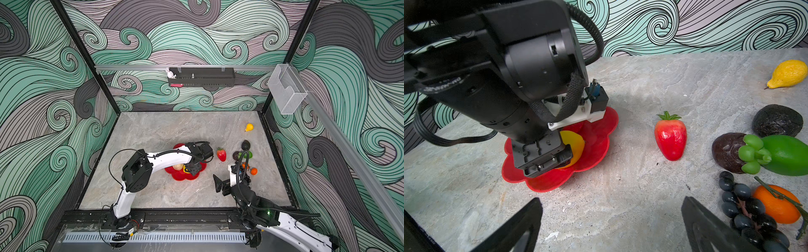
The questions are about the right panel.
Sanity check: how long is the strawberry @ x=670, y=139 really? 8.0 centimetres
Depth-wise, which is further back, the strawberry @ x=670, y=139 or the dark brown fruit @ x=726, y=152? The strawberry
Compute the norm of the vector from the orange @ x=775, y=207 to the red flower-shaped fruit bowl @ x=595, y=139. 29.3 centimetres
